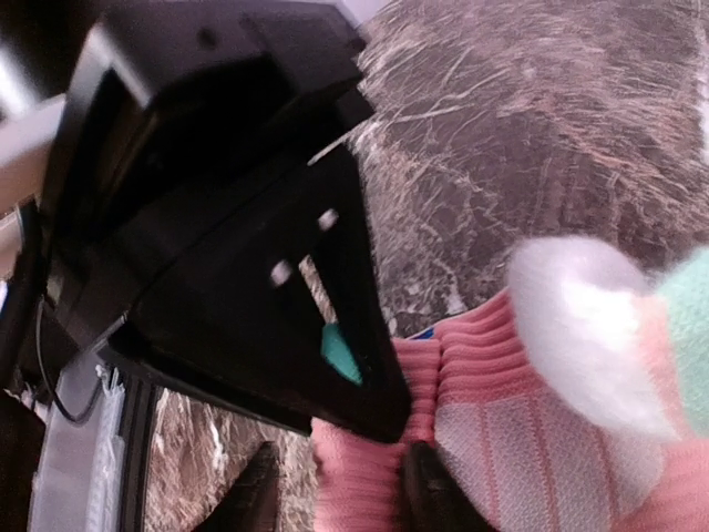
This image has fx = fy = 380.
The nearer to the camera, of point (146, 28) and point (387, 150), is point (146, 28).
Comparing how far point (474, 176) and point (434, 354) are from the camera, the farther is point (474, 176).
Going straight from point (466, 207) to point (177, 517) covers 8.3 inches.
Straight-line distance, point (434, 354) to point (440, 329): 0.4 inches.
Measured from the camera, point (177, 517) is 6.4 inches away.
Measured in 3D, the distance from point (146, 28) to point (474, 176) is 5.4 inches.
The distance between the lens and point (440, 329) is 4.6 inches.
